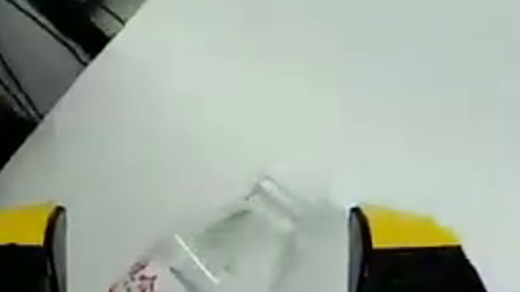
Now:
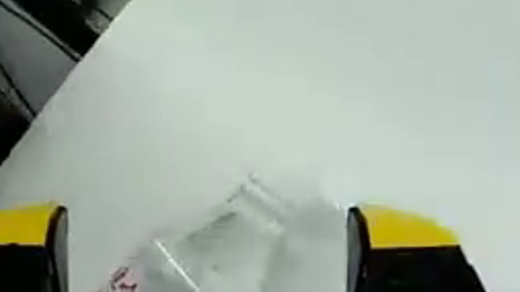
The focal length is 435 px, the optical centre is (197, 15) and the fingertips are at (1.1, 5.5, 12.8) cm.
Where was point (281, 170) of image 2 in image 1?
[289, 170]
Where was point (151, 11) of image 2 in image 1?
[161, 16]
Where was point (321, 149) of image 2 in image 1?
[329, 152]
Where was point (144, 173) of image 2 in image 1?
[154, 173]
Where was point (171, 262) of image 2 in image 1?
[189, 254]
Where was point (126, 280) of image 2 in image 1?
[146, 272]
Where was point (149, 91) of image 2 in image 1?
[159, 94]
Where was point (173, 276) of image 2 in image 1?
[191, 268]
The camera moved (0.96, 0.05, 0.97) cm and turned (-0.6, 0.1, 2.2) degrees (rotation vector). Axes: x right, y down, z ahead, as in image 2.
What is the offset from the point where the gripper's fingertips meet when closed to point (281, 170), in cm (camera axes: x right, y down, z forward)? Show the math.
Same point in image 1: (289, 170)
Lens distortion: too large to triangulate
Depth ≈ 19.9 cm
Right of the camera ≈ 4.1 cm
Down from the camera ≈ 7.5 cm
From the fingertips = (right, down, depth) - fingertips = (4.1, 7.5, 19.9) - (1.1, 5.5, 12.8) = (3.0, 2.0, 7.1) cm
Would the fingertips close on that exact spot? no
